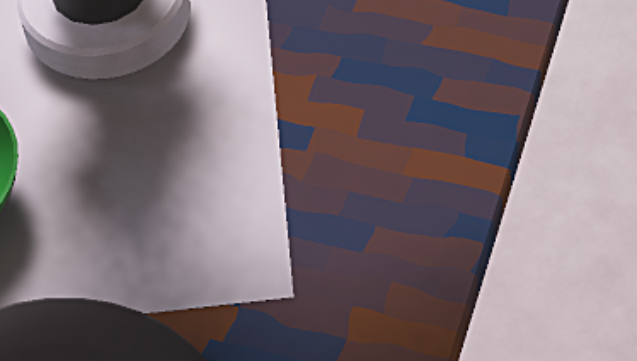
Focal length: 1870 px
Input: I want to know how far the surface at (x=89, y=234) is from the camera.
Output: 4.4 ft
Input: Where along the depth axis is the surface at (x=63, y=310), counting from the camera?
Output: 4.2 ft
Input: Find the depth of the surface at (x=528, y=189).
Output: 7.3 ft
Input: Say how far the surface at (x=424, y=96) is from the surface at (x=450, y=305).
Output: 0.6 ft
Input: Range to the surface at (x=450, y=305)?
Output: 4.2 ft
